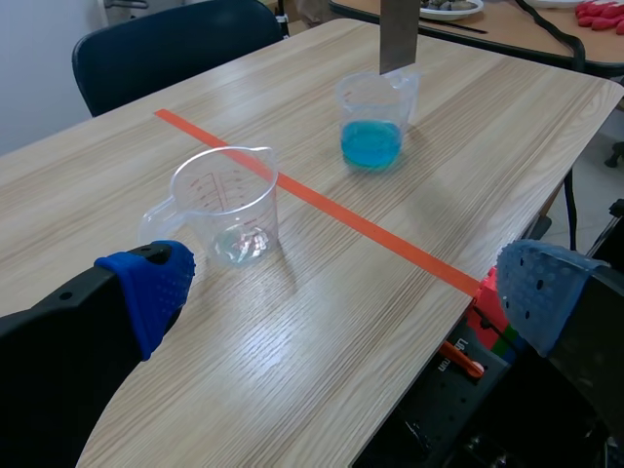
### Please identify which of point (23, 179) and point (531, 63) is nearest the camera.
point (23, 179)

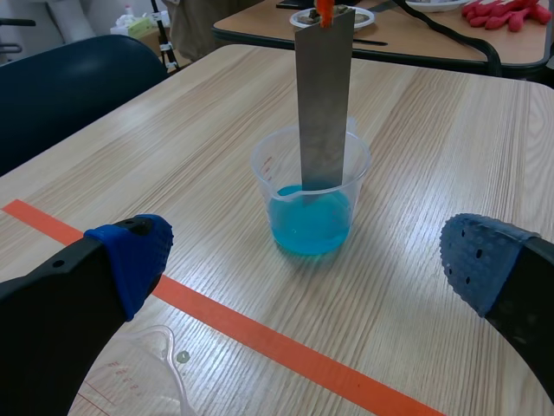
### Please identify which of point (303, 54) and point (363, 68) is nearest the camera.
point (303, 54)

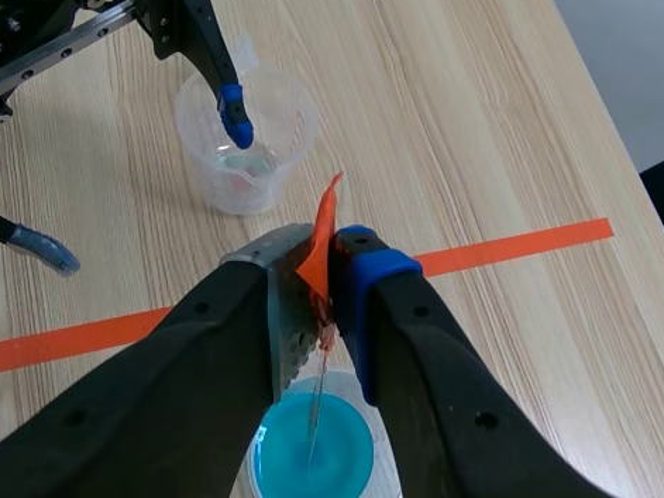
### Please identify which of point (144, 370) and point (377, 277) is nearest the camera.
point (144, 370)

